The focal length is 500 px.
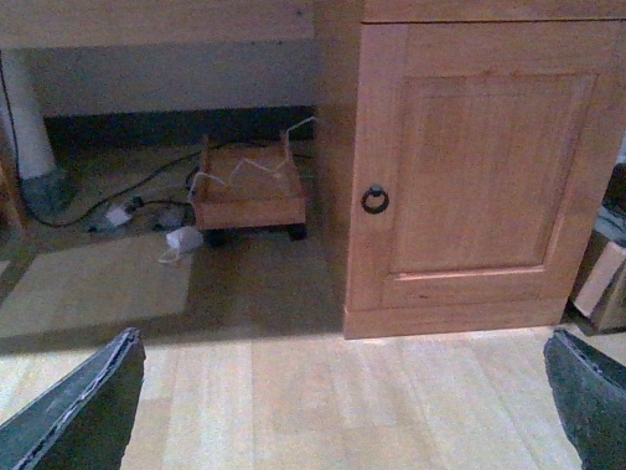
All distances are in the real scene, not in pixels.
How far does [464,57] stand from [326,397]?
54.6cm

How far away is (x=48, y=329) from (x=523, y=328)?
35.26 inches

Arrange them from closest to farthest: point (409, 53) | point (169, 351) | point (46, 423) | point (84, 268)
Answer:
point (46, 423) < point (409, 53) < point (169, 351) < point (84, 268)

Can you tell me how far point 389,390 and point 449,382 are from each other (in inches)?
3.99

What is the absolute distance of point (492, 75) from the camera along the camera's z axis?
2.282 ft

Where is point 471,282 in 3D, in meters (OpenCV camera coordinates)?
(0.271, 0.081, 0.850)

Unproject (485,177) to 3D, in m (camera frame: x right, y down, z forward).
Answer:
(0.268, -0.089, 0.774)

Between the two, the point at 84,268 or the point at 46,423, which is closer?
the point at 46,423

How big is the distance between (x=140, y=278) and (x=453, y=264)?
658mm

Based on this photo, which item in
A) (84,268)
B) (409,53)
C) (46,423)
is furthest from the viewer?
(84,268)

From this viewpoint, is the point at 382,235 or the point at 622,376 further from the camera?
the point at 382,235

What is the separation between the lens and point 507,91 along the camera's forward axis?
710mm

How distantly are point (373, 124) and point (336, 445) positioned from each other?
46.4cm

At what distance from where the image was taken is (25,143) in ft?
4.004

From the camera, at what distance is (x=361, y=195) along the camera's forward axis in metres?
0.759

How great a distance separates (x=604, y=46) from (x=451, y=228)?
0.330 m

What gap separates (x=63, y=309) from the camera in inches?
38.58

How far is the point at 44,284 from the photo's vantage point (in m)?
1.058

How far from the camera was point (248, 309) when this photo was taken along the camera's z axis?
0.978 meters

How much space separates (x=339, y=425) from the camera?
738 millimetres

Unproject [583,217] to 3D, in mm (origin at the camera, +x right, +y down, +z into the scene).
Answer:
(443, -28, 816)

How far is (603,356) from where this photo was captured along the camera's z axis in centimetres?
9.0
